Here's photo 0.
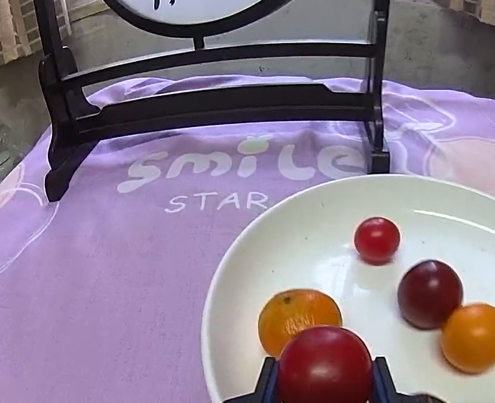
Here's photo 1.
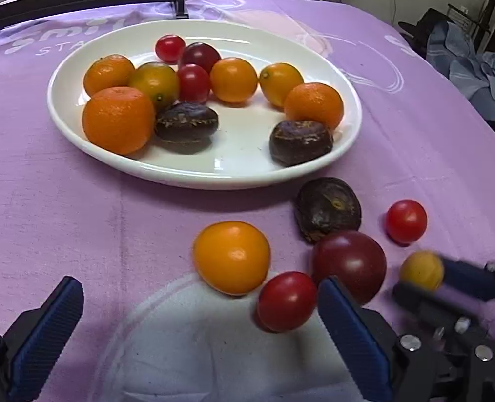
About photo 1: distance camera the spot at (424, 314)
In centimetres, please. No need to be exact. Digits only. 12
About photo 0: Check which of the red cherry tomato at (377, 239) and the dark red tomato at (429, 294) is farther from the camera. red cherry tomato
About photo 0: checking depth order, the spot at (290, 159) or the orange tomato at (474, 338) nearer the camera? orange tomato at (474, 338)
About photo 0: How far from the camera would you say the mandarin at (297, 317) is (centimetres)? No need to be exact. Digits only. 17
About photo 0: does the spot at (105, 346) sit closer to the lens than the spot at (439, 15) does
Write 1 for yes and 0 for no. 1
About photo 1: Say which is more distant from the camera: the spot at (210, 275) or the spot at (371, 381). spot at (210, 275)
